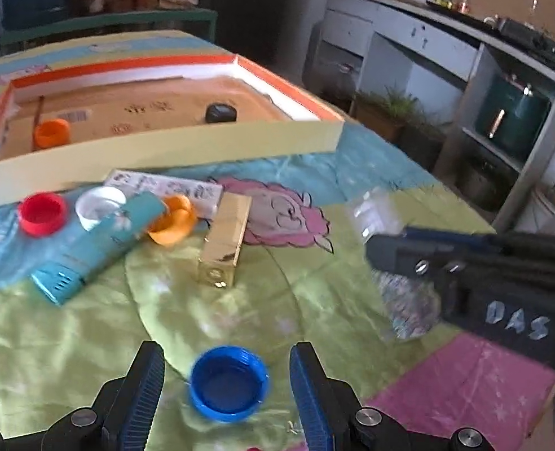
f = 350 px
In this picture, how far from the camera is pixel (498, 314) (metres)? 0.076 m
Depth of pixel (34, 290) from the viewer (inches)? 5.6 in
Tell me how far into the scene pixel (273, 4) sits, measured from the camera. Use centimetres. 212.2 cm
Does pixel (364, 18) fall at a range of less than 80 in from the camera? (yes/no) yes
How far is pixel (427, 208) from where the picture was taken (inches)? 11.1 in
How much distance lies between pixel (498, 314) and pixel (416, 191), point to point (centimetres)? 24.2 cm
